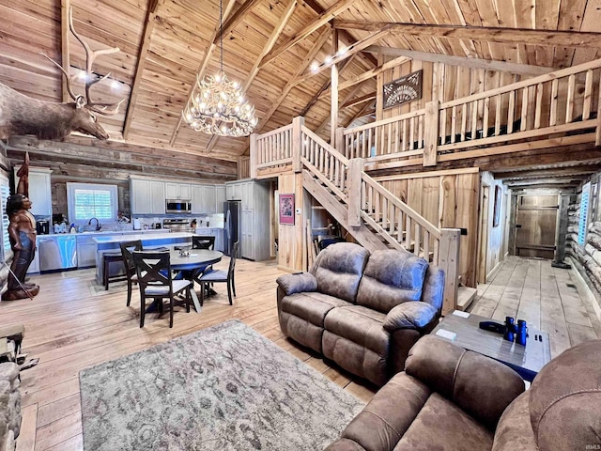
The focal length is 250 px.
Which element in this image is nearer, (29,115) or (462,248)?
(29,115)

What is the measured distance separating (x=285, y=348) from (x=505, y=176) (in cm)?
543

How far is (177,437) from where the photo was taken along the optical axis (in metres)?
1.67

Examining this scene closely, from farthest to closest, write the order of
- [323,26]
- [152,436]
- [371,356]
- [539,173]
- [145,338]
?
[323,26], [539,173], [145,338], [371,356], [152,436]

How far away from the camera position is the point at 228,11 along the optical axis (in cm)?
479

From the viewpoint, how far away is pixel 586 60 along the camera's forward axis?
138 inches

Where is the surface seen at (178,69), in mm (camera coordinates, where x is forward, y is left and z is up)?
(5668, 2746, 3510)

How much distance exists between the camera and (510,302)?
3.85m

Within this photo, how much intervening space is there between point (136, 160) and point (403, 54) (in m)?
7.25

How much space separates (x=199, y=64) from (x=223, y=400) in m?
6.46

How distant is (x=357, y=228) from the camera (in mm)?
4352

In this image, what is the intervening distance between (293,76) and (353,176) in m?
4.25

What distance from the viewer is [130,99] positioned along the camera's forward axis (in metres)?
5.74

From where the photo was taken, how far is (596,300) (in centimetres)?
361

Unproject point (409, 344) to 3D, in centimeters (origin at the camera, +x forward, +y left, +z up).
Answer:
(196, -86, -93)

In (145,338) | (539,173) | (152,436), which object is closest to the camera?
(152,436)

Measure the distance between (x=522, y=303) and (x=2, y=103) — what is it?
721cm

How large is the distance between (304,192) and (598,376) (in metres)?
5.14

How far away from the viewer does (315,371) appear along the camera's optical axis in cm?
235

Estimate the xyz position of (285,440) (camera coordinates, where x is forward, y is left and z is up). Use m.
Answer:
(1.64, 0.10, -1.40)

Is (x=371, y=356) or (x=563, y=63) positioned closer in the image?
(x=371, y=356)

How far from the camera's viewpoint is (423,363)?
1.44m

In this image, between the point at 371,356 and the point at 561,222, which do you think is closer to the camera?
the point at 371,356
